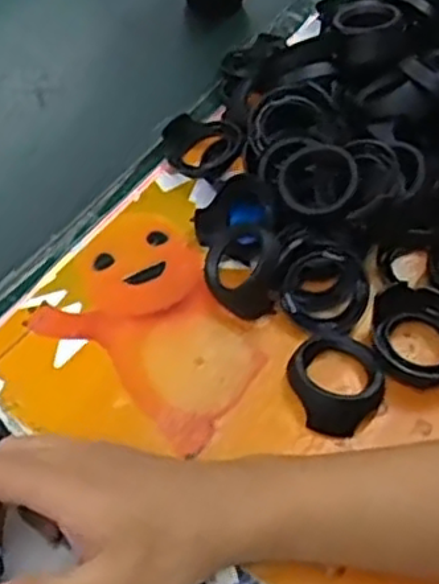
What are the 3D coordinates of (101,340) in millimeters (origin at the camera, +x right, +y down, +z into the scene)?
(-81, 31, 545)

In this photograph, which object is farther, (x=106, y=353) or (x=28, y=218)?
(x=28, y=218)

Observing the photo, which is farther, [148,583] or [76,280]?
[76,280]

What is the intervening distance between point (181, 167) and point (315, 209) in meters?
0.131

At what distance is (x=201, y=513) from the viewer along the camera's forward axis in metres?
0.435

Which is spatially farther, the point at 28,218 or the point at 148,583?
the point at 28,218

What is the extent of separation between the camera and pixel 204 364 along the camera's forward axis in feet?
1.762

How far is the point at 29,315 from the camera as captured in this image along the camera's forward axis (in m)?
0.556

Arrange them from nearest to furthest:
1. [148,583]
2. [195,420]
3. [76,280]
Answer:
1. [148,583]
2. [195,420]
3. [76,280]

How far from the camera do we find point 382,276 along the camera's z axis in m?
0.581

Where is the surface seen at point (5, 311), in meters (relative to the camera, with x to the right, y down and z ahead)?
(-0.151, 0.012, 0.559)

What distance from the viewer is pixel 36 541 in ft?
1.521

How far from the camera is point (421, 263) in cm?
59.0

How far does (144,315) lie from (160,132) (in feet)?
0.572

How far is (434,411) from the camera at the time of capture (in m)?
0.533

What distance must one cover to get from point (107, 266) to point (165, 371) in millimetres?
99

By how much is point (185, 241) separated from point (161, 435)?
149 millimetres

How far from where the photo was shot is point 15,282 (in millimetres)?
569

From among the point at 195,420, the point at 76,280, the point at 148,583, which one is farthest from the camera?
the point at 76,280

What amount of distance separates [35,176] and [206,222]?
0.155 m

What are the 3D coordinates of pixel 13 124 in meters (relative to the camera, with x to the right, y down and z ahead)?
(-0.183, -0.148, 0.680)

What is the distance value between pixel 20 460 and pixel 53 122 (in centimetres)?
34.9

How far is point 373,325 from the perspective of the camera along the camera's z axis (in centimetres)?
55.4
